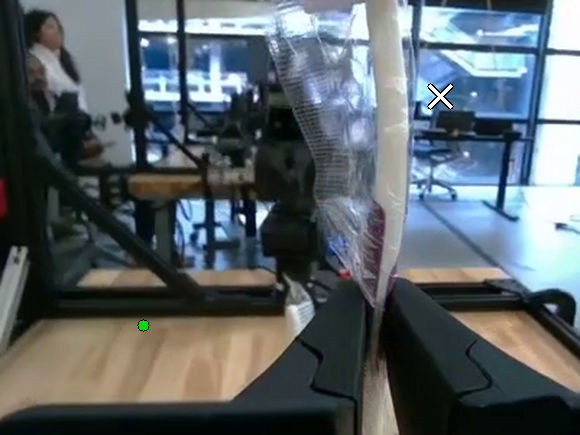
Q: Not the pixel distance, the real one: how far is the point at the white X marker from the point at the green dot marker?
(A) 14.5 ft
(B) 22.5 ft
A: (A)
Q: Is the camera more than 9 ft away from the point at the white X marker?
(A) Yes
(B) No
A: (A)
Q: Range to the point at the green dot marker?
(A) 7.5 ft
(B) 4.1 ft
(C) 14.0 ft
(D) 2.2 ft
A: (D)
